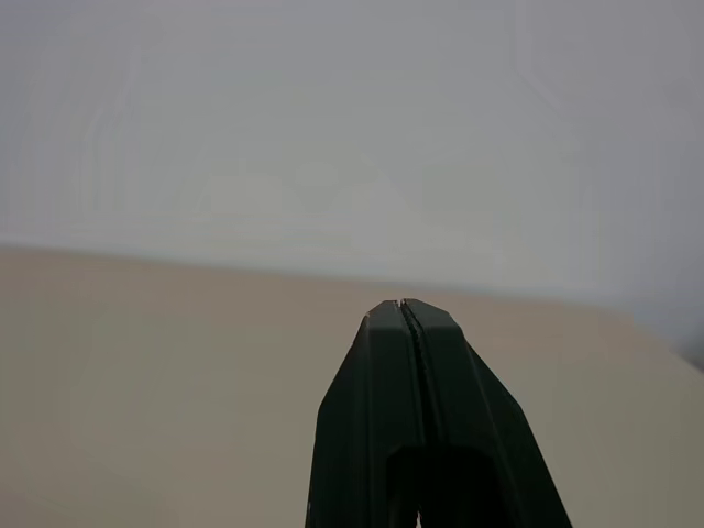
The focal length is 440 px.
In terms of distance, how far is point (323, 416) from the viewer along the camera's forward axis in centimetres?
6.8

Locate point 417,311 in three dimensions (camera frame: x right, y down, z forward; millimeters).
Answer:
(14, 9, 86)

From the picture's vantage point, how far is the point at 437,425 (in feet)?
0.21

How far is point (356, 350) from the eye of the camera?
77 millimetres

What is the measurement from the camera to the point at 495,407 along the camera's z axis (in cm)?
6.6

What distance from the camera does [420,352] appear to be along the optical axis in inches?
2.90

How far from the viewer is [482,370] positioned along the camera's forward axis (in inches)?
2.80

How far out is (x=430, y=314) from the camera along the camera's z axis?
86mm

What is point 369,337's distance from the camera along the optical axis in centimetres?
7.6

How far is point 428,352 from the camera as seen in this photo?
0.07 metres

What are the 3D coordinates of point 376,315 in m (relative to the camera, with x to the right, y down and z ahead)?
(0.006, 0.010, 0.087)
